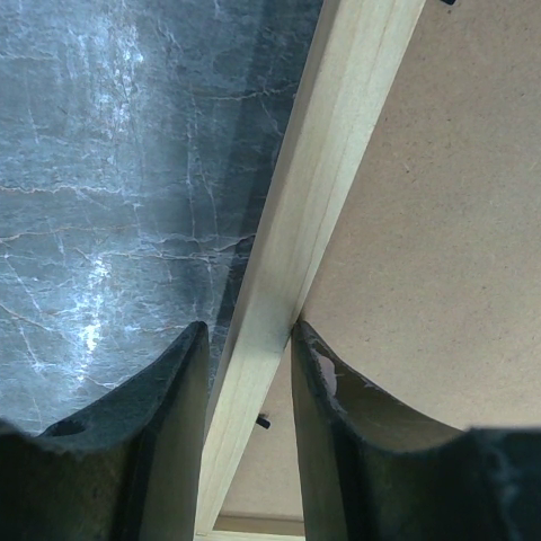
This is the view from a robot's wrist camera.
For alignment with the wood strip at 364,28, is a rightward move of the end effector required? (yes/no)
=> Yes.
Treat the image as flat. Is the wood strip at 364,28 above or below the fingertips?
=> Above.
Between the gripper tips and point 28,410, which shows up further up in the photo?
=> The gripper tips.
